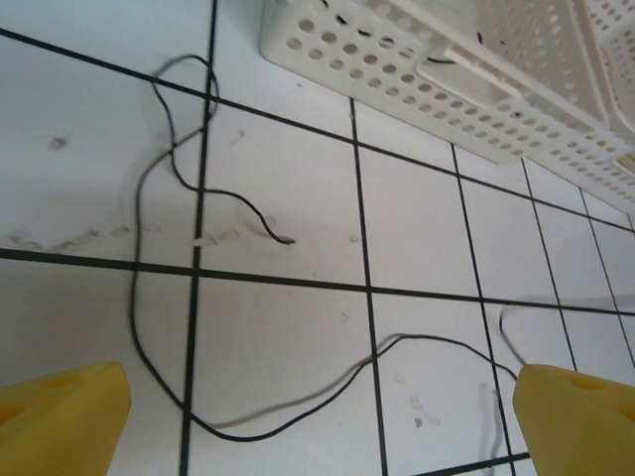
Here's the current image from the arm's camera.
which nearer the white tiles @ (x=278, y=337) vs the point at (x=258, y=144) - the white tiles @ (x=278, y=337)
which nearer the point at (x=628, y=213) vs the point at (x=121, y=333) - the point at (x=121, y=333)
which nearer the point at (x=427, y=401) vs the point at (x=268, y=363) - the point at (x=268, y=363)
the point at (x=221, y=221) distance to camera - 19.6 centimeters
